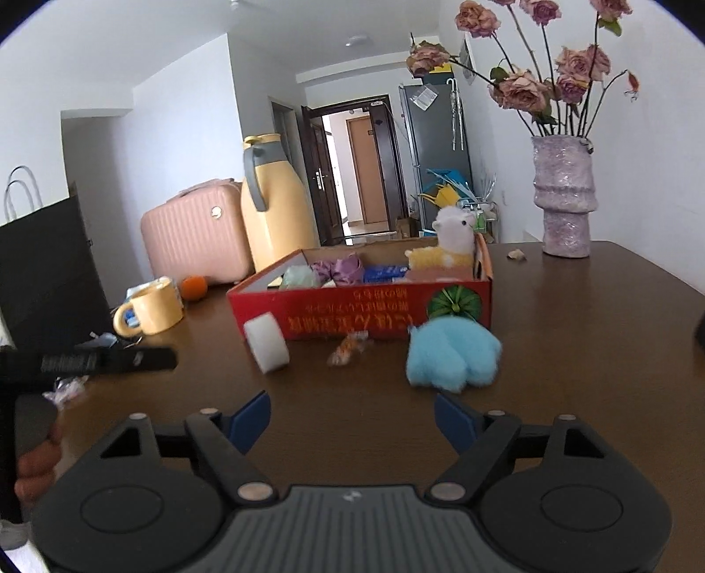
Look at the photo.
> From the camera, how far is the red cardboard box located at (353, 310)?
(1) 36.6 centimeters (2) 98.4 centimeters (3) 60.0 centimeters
1
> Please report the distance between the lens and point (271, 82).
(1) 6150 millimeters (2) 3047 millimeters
2
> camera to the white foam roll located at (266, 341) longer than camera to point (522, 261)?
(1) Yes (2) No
2
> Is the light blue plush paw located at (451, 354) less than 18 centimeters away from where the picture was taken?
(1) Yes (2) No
2
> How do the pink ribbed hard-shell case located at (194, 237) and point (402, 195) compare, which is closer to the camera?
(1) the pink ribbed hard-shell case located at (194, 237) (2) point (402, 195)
1
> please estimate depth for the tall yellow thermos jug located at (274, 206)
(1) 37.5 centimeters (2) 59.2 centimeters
2
